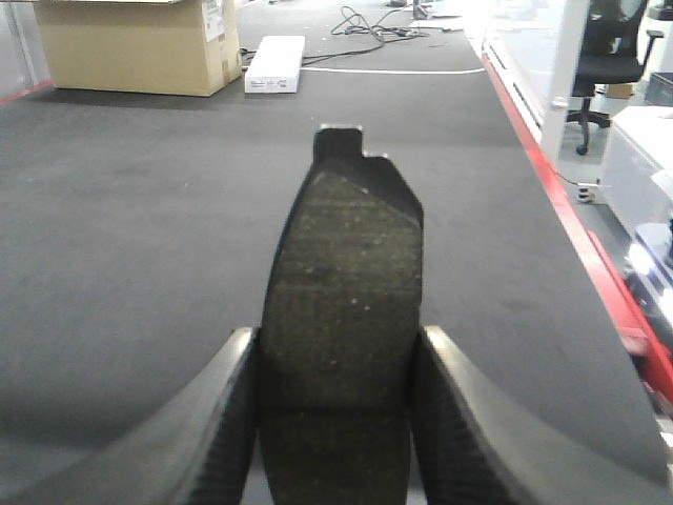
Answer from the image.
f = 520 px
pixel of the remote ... not in view
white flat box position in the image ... <274, 63>
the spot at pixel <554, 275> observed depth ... 63.8 centimeters
